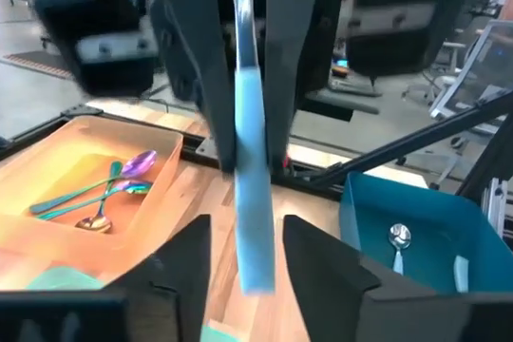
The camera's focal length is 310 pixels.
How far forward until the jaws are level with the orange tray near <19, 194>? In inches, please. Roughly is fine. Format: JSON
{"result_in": 11}
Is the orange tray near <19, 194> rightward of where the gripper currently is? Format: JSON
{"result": false}
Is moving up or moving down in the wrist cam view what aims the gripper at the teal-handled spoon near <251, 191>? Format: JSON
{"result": "up"}
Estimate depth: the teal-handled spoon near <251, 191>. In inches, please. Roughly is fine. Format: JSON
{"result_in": 4}
